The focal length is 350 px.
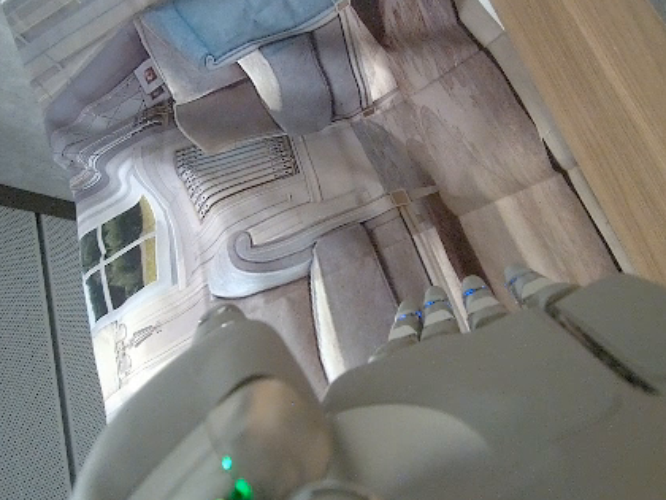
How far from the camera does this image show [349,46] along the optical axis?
0.606m

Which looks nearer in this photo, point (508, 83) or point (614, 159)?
point (614, 159)

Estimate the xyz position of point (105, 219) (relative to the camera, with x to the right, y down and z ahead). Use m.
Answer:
(-0.431, -0.053, 0.735)

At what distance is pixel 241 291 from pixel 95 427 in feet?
3.755

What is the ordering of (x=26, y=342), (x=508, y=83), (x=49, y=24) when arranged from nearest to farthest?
(x=508, y=83)
(x=49, y=24)
(x=26, y=342)

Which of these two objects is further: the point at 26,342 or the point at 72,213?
the point at 72,213

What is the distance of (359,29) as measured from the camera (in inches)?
23.77

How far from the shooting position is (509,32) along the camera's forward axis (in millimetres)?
516

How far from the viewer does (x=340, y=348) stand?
0.451 meters

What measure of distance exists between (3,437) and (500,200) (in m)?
1.436

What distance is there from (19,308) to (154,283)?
3.176ft

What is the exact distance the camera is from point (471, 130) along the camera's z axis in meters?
0.512

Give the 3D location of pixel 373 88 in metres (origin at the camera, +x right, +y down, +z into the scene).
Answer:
(0.073, -0.254, 0.602)

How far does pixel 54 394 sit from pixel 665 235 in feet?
5.261

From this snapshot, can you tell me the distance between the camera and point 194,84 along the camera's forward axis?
726 mm

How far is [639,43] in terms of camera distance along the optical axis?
0.262 meters

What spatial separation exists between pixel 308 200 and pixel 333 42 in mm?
281

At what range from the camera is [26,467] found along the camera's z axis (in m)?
1.121

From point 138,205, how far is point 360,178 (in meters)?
0.441

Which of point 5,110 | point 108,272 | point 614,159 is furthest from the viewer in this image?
point 5,110

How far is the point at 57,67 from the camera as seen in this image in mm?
853

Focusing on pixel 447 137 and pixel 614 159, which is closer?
pixel 614 159

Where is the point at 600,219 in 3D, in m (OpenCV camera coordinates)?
(0.362, -0.038, 0.437)
